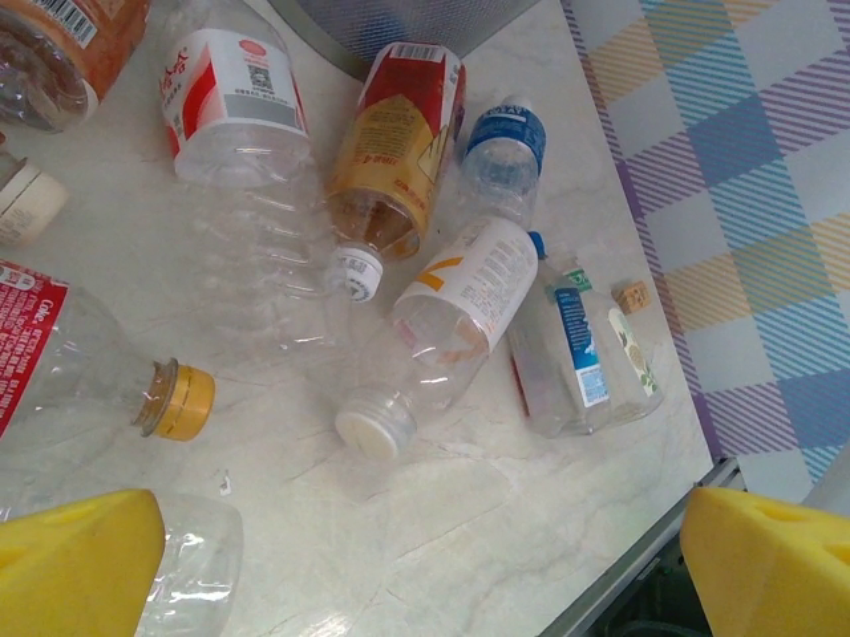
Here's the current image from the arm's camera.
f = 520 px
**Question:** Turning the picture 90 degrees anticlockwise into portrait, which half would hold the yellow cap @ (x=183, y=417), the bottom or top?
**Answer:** Bottom

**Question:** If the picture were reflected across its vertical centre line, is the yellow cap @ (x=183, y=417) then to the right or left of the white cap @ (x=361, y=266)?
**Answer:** Right

